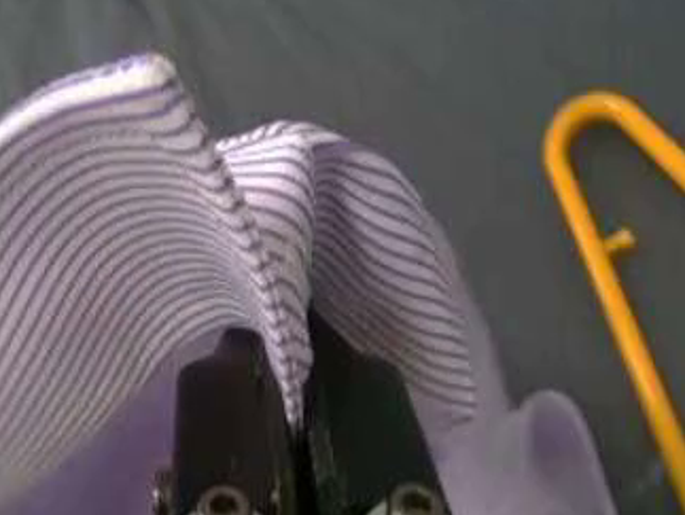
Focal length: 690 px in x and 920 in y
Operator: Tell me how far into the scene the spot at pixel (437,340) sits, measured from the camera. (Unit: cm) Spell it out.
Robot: Fifteen centimetres
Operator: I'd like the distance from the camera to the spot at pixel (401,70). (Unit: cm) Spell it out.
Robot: Fifty-one centimetres
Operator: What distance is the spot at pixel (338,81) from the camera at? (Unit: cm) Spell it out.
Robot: Fifty-two centimetres
